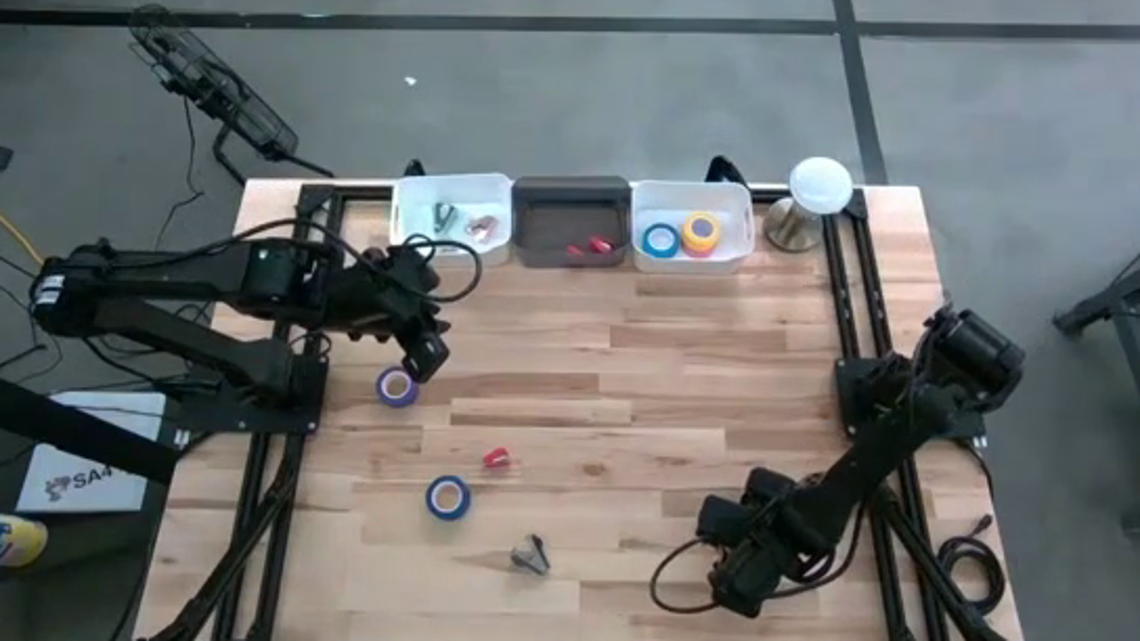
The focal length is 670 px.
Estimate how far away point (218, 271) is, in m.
0.639
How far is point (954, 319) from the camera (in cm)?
67.7
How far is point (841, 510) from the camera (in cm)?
69.3
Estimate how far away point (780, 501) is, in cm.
73.0
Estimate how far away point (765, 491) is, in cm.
89.9
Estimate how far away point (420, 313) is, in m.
0.853
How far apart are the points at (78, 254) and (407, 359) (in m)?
0.336
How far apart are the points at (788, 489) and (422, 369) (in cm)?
42.7
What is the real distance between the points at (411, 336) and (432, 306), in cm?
9.2
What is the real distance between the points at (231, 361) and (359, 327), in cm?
25.8
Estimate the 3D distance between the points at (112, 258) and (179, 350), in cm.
19.4
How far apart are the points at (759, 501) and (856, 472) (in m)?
0.252
